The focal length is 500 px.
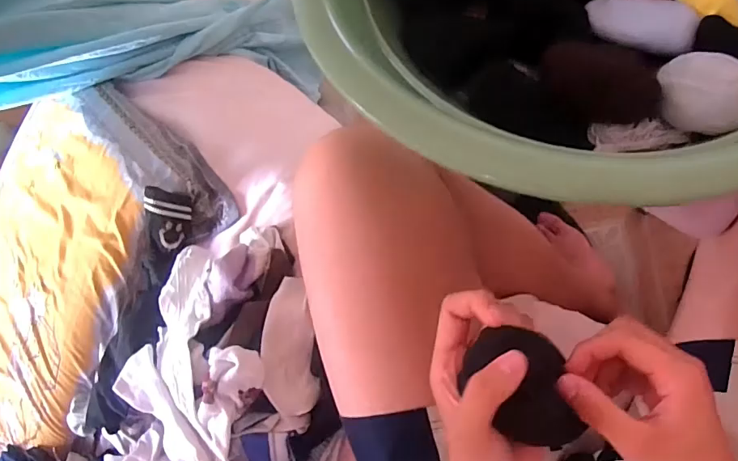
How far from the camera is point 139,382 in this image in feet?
1.737

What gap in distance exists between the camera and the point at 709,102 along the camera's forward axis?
27.8cm

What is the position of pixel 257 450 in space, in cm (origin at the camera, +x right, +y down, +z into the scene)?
(-13.3, 22.2, 49.0)

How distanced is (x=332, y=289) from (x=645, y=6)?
343 mm

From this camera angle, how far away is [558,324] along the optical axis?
20.03 inches

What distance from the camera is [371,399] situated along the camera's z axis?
15.39 inches

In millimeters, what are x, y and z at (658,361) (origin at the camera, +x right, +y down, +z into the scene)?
(154, 70, 228)

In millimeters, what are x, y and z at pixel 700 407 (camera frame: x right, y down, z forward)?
(173, 94, 209)

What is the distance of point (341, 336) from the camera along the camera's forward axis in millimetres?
412

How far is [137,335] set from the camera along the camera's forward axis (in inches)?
21.76

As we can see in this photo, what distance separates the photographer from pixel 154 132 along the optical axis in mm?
630

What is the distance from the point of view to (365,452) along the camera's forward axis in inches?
15.78

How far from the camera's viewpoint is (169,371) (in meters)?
0.494
